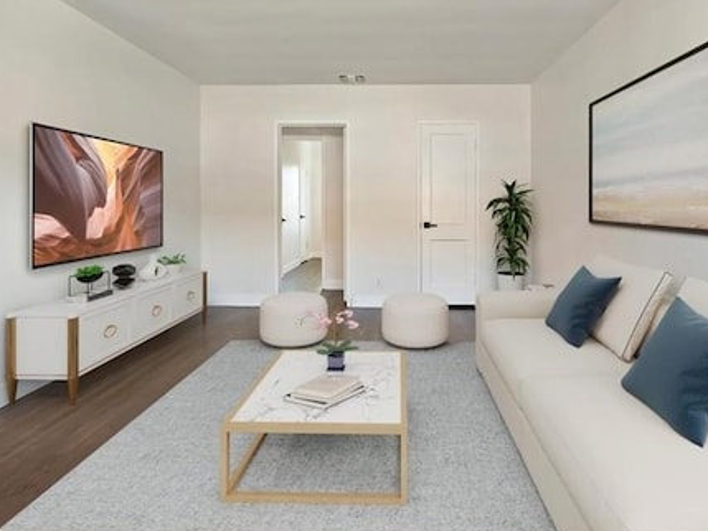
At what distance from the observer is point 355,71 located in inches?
189

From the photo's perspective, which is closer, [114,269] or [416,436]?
[416,436]

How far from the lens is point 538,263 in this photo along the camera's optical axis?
4999 millimetres

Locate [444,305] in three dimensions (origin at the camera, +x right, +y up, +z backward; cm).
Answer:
(77, -33, -384)

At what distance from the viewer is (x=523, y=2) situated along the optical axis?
3.04m

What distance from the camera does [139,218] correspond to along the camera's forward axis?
4.31m

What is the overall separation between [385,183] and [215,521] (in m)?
4.22

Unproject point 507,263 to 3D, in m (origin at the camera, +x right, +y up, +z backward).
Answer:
(1.79, 0.04, -5.28)

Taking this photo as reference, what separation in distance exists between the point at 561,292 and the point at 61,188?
3.40 meters

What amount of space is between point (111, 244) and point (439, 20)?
10.4 ft

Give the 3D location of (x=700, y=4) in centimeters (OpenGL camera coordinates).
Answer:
(177, 133, -216)

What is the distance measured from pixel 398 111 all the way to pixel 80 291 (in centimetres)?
369

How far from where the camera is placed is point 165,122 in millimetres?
4796

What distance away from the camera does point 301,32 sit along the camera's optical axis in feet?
12.1

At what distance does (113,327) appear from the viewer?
3.33 meters

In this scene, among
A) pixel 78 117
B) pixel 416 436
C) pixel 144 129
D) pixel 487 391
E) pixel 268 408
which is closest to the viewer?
pixel 268 408

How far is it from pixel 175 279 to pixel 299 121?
94.7 inches

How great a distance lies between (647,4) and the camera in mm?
2631

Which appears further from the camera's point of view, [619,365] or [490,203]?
[490,203]

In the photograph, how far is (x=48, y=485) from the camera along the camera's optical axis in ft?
6.98

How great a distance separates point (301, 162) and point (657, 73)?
7.57 metres

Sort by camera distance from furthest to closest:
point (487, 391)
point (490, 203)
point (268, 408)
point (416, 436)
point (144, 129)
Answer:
point (490, 203), point (144, 129), point (487, 391), point (416, 436), point (268, 408)

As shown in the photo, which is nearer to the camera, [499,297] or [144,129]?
[499,297]
